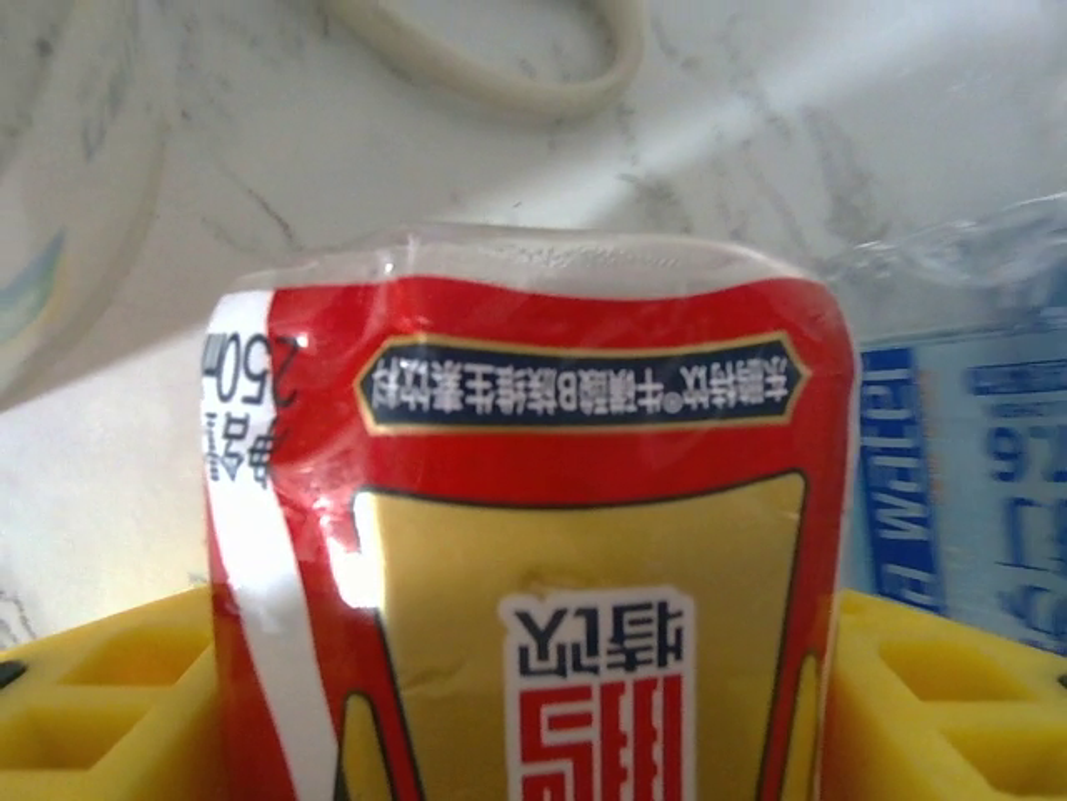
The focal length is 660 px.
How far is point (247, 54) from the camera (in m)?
0.101
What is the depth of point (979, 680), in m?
0.063
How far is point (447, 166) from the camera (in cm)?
11.4
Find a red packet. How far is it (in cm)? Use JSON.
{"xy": [527, 471], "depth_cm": 5.6}
